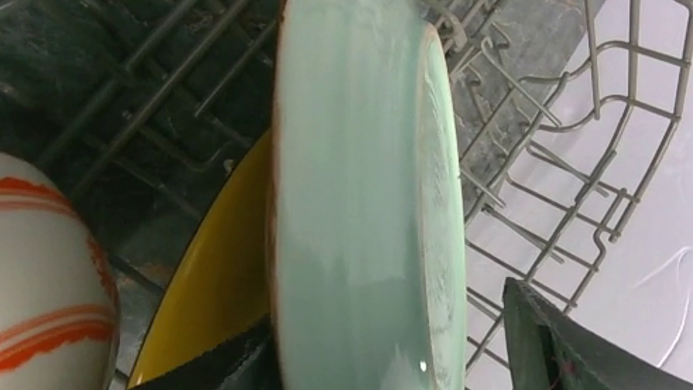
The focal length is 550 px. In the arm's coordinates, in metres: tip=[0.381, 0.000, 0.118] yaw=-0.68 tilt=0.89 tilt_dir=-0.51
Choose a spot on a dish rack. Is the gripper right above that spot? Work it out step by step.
Dish rack: at (129, 137)
Where the gripper would land: (194, 145)
Error right in the image ≈ -0.021 m
Error up in the image ≈ 0.015 m
Image right, in the arm's axes = (cos(yaw), sin(yaw)) = (cos(-0.68), sin(-0.68)) = (0.778, -0.629)
Image up, in the arm's axes = (-sin(yaw), cos(yaw)) = (0.629, 0.778)
Move = error right * image right + error up * image up = -0.021 * (0.778, -0.629) + 0.015 * (0.629, 0.778) = (-0.007, 0.025) m
Target = tip + move = (0.381, 0.000) + (-0.007, 0.025) = (0.374, 0.025) m
Distance to move = sqrt((-0.007)^2 + 0.025^2) = 0.026 m
Lined up (within 0.02 m)? 0.026 >= 0.02, so no
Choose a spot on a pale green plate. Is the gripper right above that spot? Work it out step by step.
Pale green plate: at (366, 215)
Where the gripper would land: (194, 145)
Error right in the image ≈ -0.025 m (measured in the arm's xy plane; from this camera angle, the point appears right of the landing spot)
Error up in the image ≈ 0.048 m (measured in the arm's xy plane; from this camera angle, the point appears below the landing spot)
Image right, in the arm's axes = (cos(yaw), sin(yaw)) = (cos(-0.68), sin(-0.68)) = (0.778, -0.629)
Image up, in the arm's axes = (-sin(yaw), cos(yaw)) = (0.629, 0.778)
Move = error right * image right + error up * image up = -0.025 * (0.778, -0.629) + 0.048 * (0.629, 0.778) = (0.011, 0.053) m
Target = tip + move = (0.381, 0.000) + (0.011, 0.053) = (0.392, 0.053) m
Distance to move = sqrt(0.011^2 + 0.053^2) = 0.054 m
Lined up (within 0.02 m)? 0.054 >= 0.02, so no
